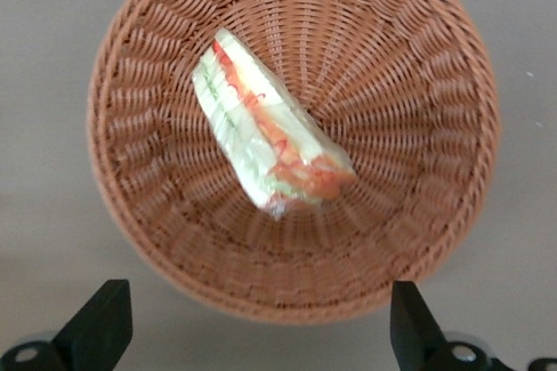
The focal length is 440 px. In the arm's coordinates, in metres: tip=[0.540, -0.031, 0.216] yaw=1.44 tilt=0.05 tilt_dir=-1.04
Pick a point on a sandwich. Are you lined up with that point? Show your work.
Sandwich: at (269, 140)
Spot straight below the gripper: (280, 210)
Offset right in the picture ≈ -0.006 m
Offset up in the picture ≈ 0.036 m
Picture right, in the arm's axes = (cos(yaw), sin(yaw)) = (cos(1.44), sin(1.44)) = (0.130, 0.991)
Picture up, in the arm's axes = (-sin(yaw), cos(yaw)) = (-0.991, 0.130)
Move = offset right · picture right + offset up · picture up = -0.006 · (0.130, 0.991) + 0.036 · (-0.991, 0.130) = (-0.036, -0.001) m
Target = tip + move = (0.540, -0.031) + (-0.036, -0.001) = (0.504, -0.032) m
Length of the move = √((-0.036)² + (-0.001)²) = 0.036 m
Lined up (within 0.02 m)? 0.036 ≥ 0.02, so no
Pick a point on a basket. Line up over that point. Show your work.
Basket: at (158, 241)
Spot straight below the gripper: (280, 210)
Offset right in the picture ≈ -0.102 m
Offset up in the picture ≈ -0.056 m
Picture right, in the arm's axes = (cos(yaw), sin(yaw)) = (cos(1.44), sin(1.44)) = (0.130, 0.991)
Picture up, in the arm's axes = (-sin(yaw), cos(yaw)) = (-0.991, 0.130)
Move = offset right · picture right + offset up · picture up = -0.102 · (0.130, 0.991) + (-0.056) · (-0.991, 0.130) = (0.042, -0.108) m
Target = tip + move = (0.540, -0.031) + (0.042, -0.108) = (0.582, -0.139) m
Length of the move = √(0.042² + (-0.108)²) = 0.116 m
Lined up before moving (within 0.02 m)? 0.116 ≥ 0.02, so no
